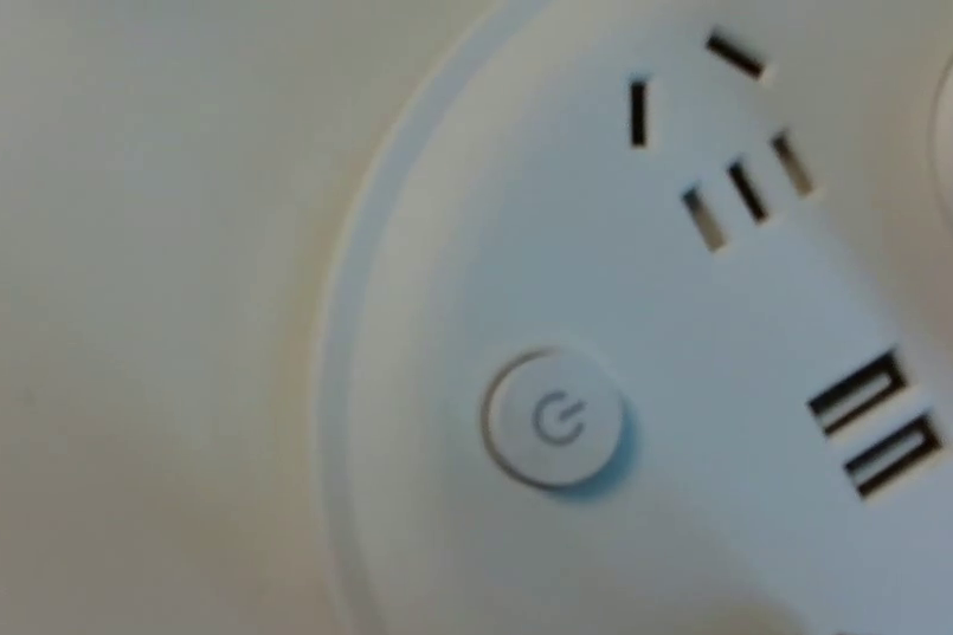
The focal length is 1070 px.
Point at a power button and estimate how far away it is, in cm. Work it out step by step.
Location: (553, 415)
Endpoints: (484, 419), (623, 419)
Size in pixels = 623 - 484 = 139 px
True size ≈ 1.5 cm
Distance = focal length · true size / size in pixels = 1070 · 1.5 / 139 = 11.5 cm
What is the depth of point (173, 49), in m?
0.14
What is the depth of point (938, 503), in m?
0.12
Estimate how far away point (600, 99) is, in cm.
11.7
